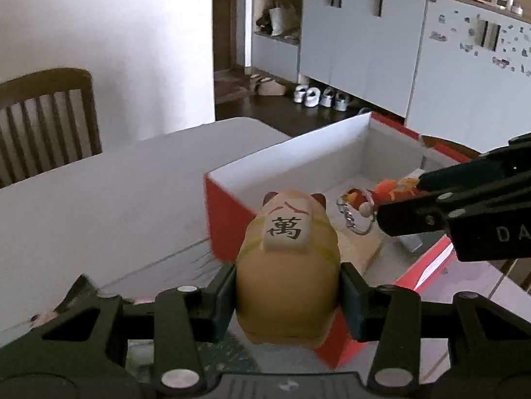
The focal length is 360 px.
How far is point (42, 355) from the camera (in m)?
0.057
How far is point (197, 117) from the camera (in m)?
1.438
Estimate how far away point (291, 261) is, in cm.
13.1
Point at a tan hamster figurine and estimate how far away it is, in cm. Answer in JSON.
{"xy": [289, 259], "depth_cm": 13.2}
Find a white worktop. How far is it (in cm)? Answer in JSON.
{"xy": [49, 216], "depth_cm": 44.1}
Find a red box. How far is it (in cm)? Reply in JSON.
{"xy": [226, 216], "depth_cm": 35.2}
